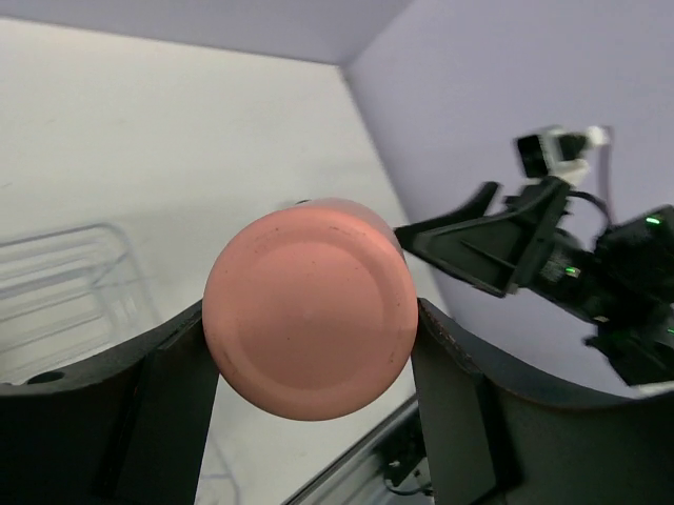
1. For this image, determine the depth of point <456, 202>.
Seen from the camera, point <456, 202> lies at a depth of 860 mm.
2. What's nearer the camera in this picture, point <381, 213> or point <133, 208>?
In the depth comparison of point <381, 213> and point <133, 208>, the closer one is point <133, 208>.
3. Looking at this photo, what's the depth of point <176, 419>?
The range from the camera to point <176, 419> is 98 mm.
